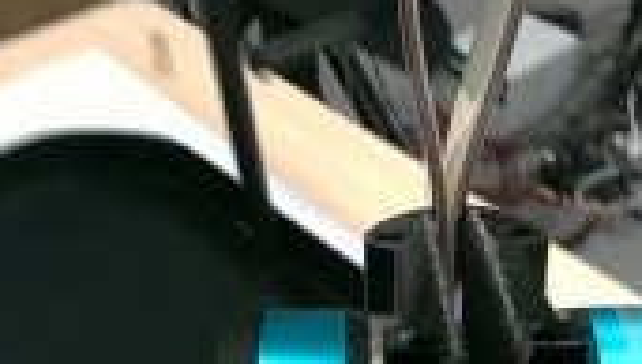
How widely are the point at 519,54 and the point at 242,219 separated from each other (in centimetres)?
119.5

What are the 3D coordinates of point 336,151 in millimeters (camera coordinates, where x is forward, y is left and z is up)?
(507, -10, 18)

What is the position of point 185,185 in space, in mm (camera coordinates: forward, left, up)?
(448, 72, -3)

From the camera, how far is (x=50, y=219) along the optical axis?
0.441 metres

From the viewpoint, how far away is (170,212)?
1.444ft

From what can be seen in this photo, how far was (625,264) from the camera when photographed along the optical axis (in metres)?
1.290

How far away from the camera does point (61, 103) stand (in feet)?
1.751

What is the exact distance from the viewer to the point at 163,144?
17.51 inches

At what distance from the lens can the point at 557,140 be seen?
1.526 m

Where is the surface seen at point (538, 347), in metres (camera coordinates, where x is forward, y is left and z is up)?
(0.076, -0.021, -0.016)

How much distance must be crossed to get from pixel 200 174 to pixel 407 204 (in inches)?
4.57

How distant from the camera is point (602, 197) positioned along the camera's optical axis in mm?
1408

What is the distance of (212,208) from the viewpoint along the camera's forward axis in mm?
434

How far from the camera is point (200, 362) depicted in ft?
1.181
